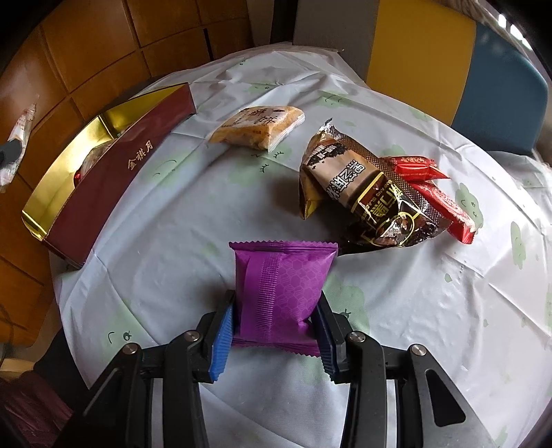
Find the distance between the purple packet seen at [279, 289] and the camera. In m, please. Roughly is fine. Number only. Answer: 0.10
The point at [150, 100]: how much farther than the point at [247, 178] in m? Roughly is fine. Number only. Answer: 0.08
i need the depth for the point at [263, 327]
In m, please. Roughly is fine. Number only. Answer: 0.09
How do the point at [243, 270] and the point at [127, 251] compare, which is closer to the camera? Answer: point at [243, 270]
